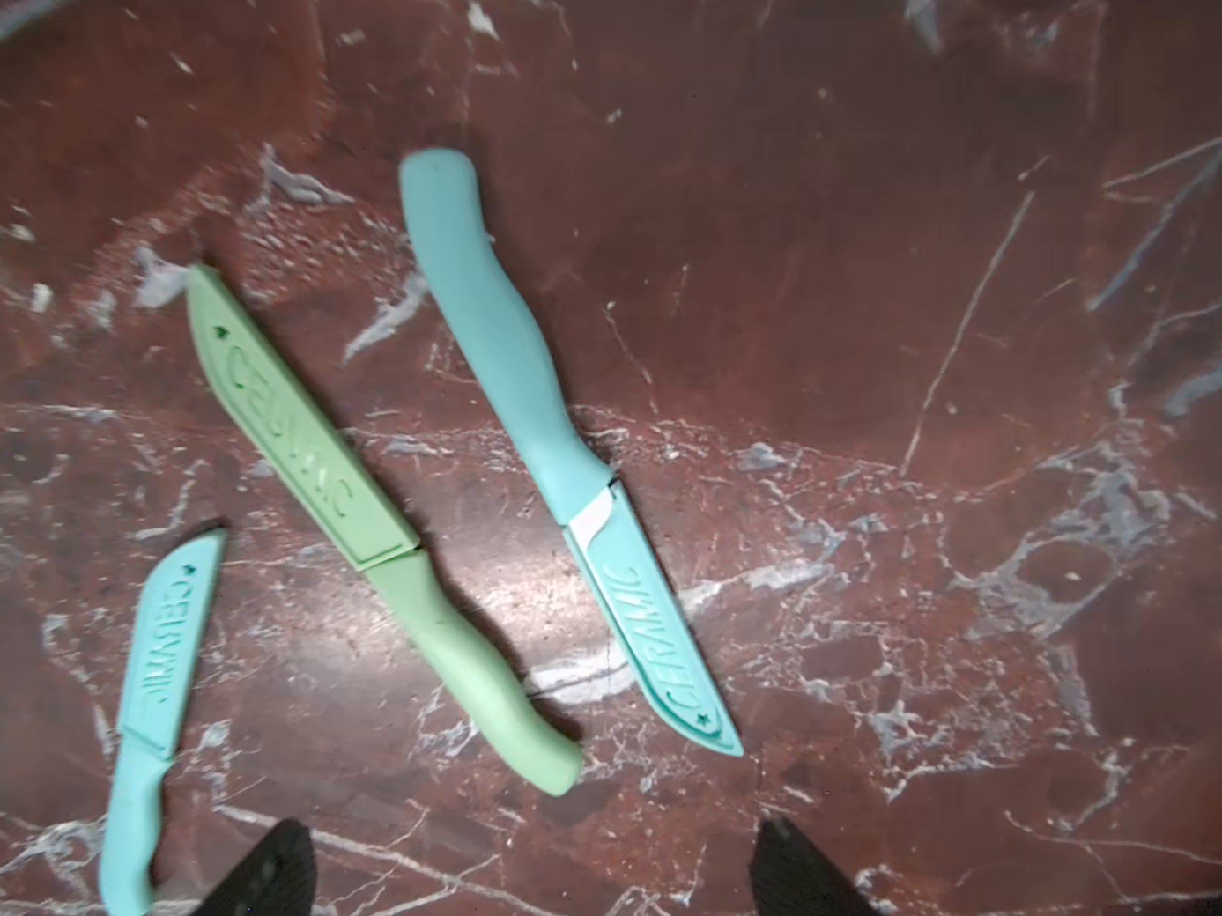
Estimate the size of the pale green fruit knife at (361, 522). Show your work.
Actual size ≈ 16.7 cm
Edge pixels: (188, 299), (567, 789)
Apparent size = √((567 − 188)² + (789 − 299)²) = 619 px
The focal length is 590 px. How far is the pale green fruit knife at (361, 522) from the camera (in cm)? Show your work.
Depth = focal length × actual size / apparent size = 590 × 16.7 / 619 = 15.9 cm
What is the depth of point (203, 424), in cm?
17.0
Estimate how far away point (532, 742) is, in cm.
18.1
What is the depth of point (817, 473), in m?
0.152
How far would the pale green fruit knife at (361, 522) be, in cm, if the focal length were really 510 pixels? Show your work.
Depth = focal length × actual size / apparent size = 510 × 16.7 / 619 = 13.8 cm
